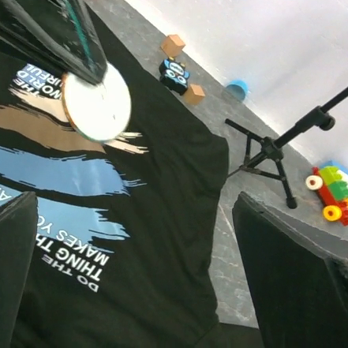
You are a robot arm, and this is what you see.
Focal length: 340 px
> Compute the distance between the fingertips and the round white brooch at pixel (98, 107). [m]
approximately 0.049 m
